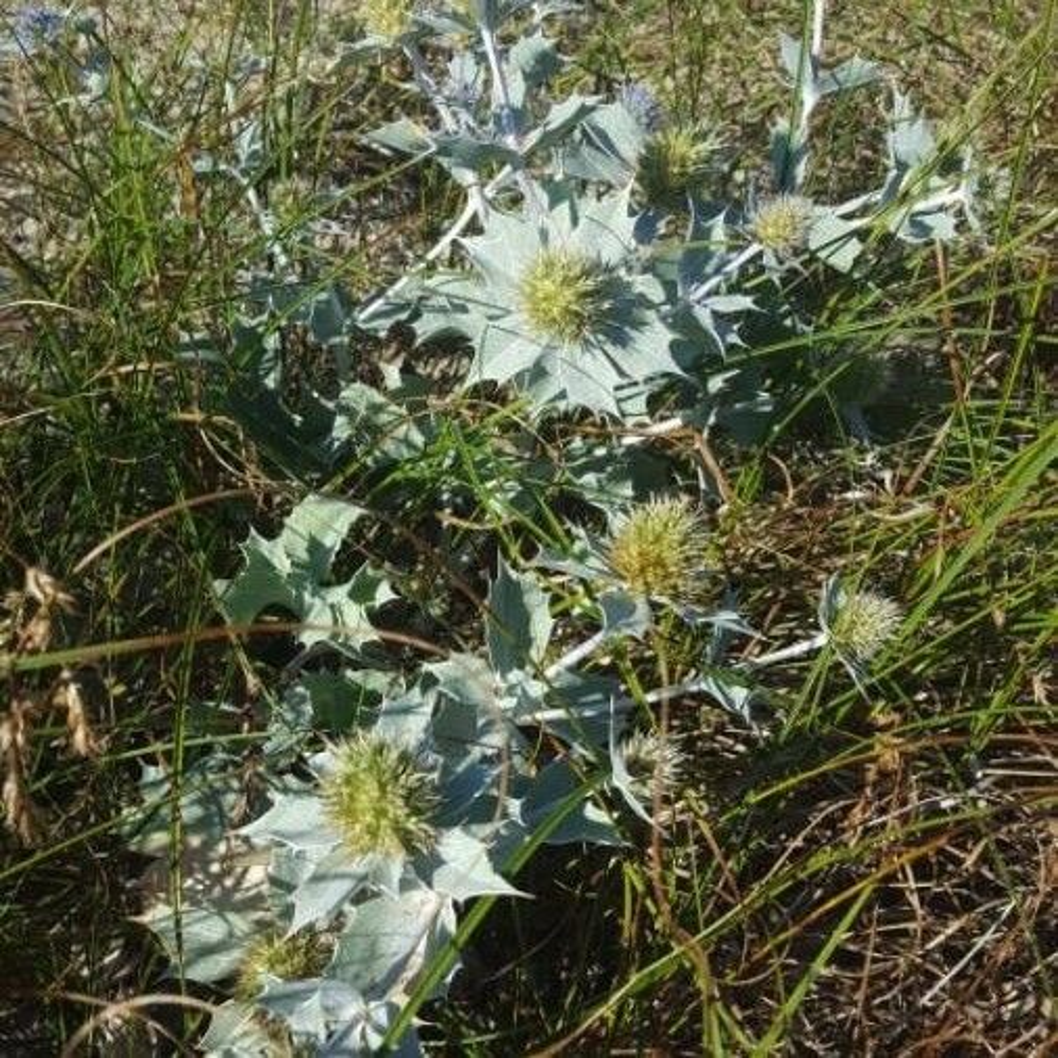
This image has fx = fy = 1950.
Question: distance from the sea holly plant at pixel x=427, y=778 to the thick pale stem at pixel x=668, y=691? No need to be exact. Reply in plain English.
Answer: It's about 9 centimetres.

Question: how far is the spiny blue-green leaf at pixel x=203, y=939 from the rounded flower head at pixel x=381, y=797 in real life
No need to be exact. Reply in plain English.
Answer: About 11 centimetres apart.

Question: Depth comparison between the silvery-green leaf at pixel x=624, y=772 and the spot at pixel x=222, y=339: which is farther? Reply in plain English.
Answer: Looks like the spot at pixel x=222, y=339.

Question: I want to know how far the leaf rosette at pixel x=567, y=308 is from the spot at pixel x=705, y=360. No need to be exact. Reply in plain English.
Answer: Close to 10 centimetres.

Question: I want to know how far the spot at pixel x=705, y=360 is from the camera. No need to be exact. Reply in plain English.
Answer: Close to 77 centimetres.

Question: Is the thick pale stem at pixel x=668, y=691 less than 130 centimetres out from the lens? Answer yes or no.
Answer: yes

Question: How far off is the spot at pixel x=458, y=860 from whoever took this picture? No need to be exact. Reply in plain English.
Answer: That's 60 centimetres.

